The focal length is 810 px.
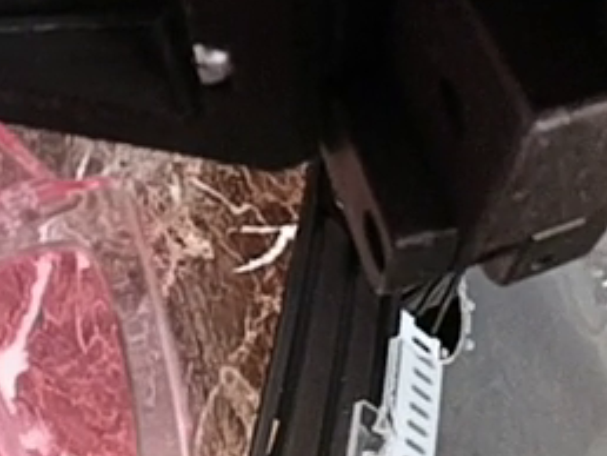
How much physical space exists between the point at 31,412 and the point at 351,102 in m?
0.21

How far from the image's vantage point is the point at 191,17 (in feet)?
0.27

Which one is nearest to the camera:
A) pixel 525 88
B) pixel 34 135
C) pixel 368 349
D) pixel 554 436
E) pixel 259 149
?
pixel 525 88

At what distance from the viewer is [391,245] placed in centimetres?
8.8

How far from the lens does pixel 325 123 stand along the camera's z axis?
10.1cm

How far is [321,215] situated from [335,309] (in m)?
0.05

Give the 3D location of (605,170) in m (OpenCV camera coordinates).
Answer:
(0.029, -0.005, 0.073)

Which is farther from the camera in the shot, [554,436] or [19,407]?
[554,436]

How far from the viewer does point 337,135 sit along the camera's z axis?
0.10 m

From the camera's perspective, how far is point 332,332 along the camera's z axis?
0.40m

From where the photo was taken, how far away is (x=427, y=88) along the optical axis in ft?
0.27

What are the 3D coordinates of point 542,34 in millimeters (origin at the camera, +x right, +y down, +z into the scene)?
(20, -15, 63)

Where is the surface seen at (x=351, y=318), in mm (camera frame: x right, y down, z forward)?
(25, 47, 418)

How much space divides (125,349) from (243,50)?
0.756 ft

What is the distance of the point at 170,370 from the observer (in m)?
0.31

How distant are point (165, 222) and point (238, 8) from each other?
268 millimetres

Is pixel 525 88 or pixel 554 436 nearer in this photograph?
pixel 525 88

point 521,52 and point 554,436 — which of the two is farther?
point 554,436

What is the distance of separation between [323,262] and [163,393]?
138 millimetres

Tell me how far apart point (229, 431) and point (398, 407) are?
0.401ft

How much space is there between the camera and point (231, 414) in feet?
1.08

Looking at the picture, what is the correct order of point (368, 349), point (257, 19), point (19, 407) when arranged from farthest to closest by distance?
point (368, 349), point (19, 407), point (257, 19)

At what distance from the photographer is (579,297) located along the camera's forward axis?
2.257ft
